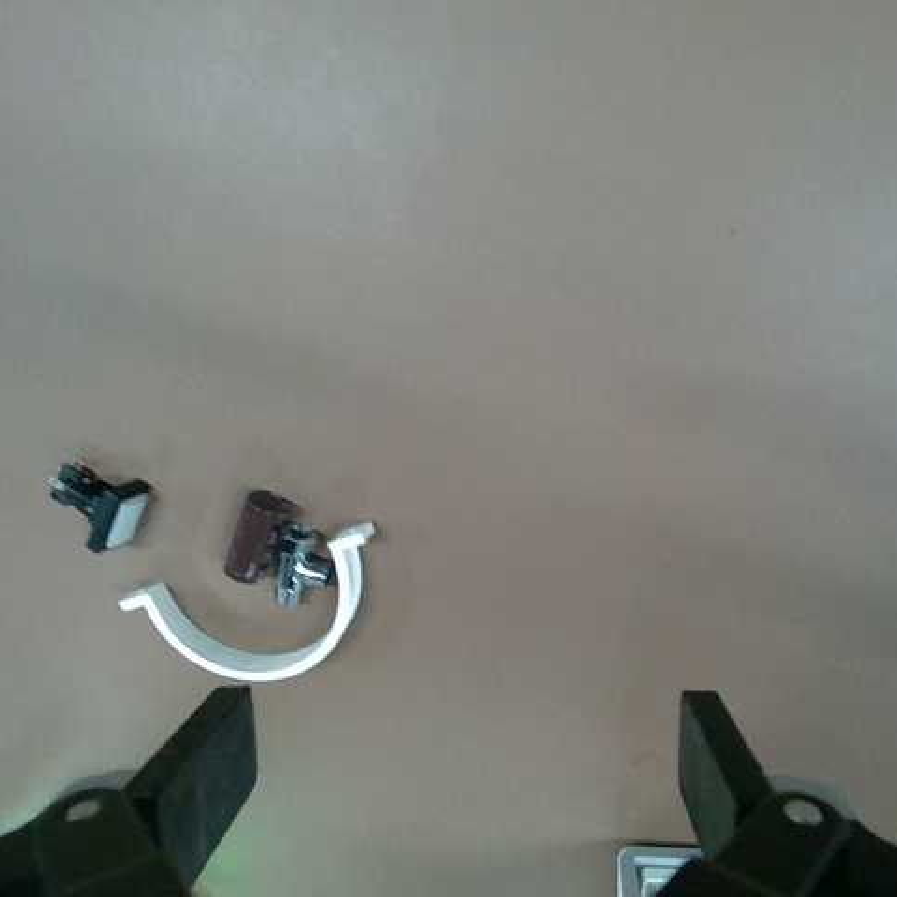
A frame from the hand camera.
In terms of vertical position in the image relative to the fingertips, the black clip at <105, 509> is further up.
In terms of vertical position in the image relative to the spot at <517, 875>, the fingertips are further up.
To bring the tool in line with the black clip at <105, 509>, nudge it left.
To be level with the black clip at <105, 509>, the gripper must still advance 13.1in.
